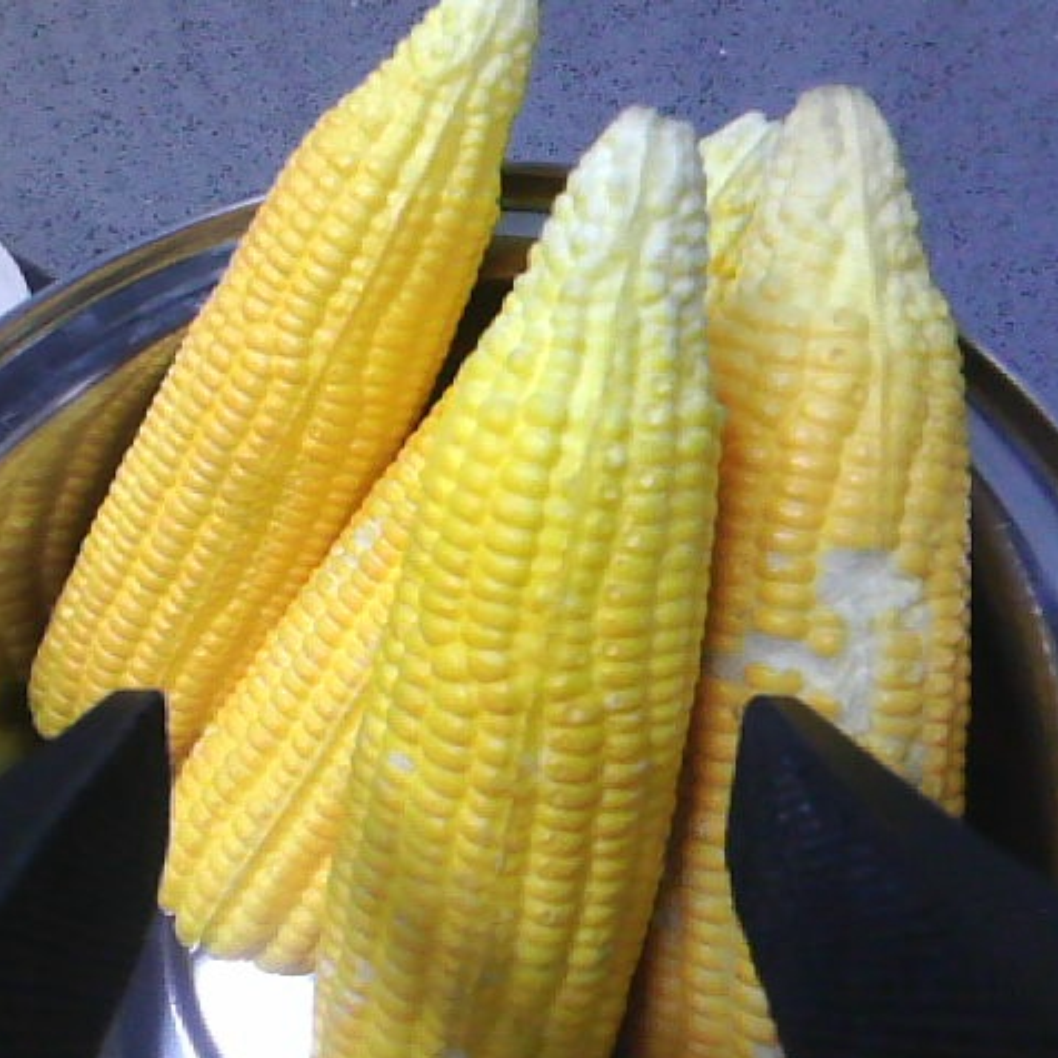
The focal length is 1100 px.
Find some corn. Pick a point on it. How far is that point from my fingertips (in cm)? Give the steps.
Where the fingertips would meet: at (460, 776), depth ≈ 12.0 cm
Corn: at (527, 699), depth ≈ 15.0 cm
Forward = object depth − fingertip depth = 15.0 − 12.0 = 3.0 cm
Right of the fingertips ≈ 0.9 cm
Down from the fingertips ≈ -0.3 cm
Distance = √(forward² + right² + down²) = √(3.0² + 0.9² + (-0.3)²) = 3.1 cm
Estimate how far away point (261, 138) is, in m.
0.46
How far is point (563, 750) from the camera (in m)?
0.15
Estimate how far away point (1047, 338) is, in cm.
35.3
